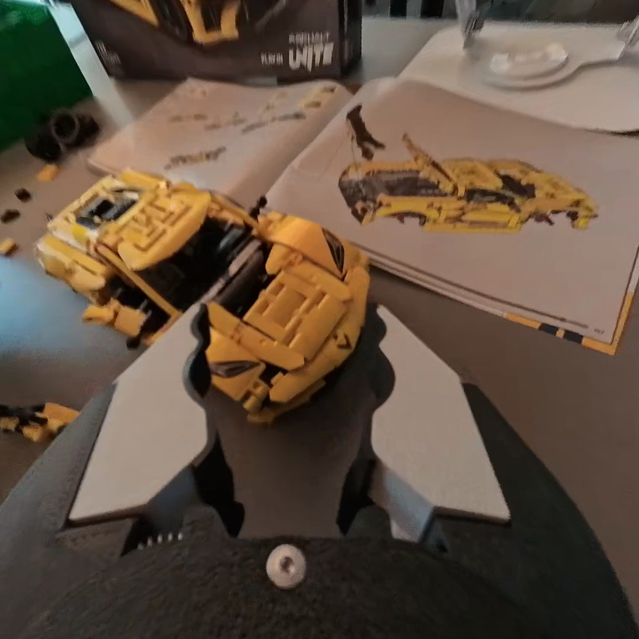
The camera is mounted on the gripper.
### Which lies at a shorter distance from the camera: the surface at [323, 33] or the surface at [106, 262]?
The surface at [106, 262].

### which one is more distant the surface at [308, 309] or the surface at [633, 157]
The surface at [633, 157].

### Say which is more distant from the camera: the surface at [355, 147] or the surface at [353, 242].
The surface at [355, 147].

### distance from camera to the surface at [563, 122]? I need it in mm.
301 mm.

